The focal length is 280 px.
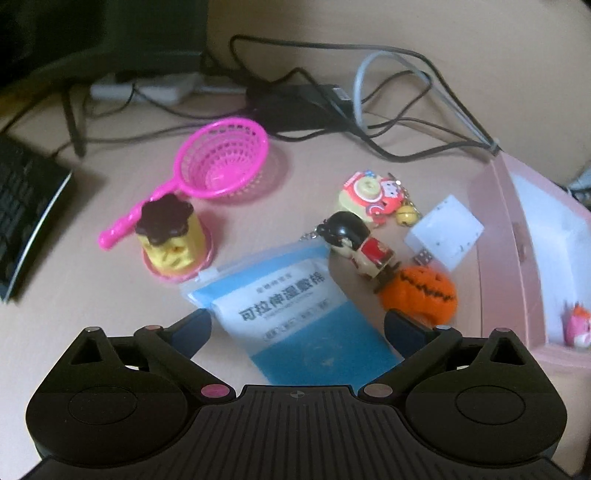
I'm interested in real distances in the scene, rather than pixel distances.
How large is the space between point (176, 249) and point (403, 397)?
15.8cm

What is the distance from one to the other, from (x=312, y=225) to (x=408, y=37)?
0.236 meters

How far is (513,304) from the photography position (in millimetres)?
149

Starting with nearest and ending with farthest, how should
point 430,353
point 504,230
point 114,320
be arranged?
1. point 430,353
2. point 114,320
3. point 504,230

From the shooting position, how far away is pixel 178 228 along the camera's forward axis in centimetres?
15.3

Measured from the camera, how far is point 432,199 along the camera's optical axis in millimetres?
248

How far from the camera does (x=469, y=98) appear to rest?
0.807 feet

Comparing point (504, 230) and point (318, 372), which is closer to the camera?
point (318, 372)

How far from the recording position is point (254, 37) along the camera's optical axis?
222 mm

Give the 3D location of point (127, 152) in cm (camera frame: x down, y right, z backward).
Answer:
(-9.6, -17.9, -24.2)

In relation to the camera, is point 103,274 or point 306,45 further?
point 306,45

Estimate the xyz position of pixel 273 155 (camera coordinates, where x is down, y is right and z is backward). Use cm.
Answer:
(-8.3, -2.1, -25.4)

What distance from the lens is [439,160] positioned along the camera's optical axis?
283mm

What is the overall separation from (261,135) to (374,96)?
182 mm

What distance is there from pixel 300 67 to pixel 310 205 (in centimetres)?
17.0

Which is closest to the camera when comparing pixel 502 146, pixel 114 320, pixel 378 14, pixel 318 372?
pixel 318 372

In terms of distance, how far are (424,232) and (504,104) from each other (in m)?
0.221

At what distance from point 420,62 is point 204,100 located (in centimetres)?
25.8

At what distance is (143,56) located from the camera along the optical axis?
0.554ft

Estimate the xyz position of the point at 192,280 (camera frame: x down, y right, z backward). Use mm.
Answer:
(26, -72, -180)

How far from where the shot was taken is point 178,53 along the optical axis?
0.540 feet

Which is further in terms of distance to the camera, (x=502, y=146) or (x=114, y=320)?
(x=502, y=146)

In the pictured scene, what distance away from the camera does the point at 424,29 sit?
202 millimetres
